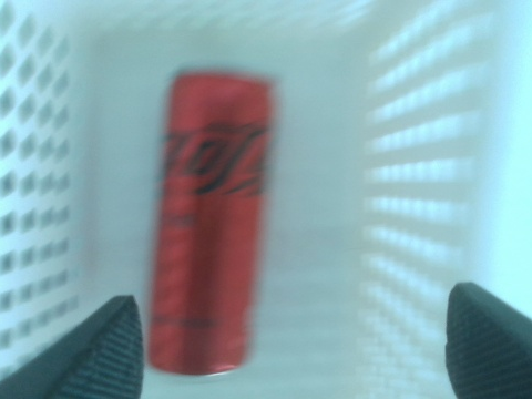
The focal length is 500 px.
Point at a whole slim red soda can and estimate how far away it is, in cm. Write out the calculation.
Position in the image: (207, 216)
Edge pixels: (196, 374), (223, 73)
Apparent size = sqrt((223 - 196)^2 + (374 - 73)^2) = 302 px
Real size ≈ 12.8 cm
Depth = focal length * real size / apparent size = 500 * 12.8 / 302 = 21.2 cm
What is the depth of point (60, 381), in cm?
8.1
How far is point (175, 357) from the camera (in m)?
0.213
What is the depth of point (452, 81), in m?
0.205
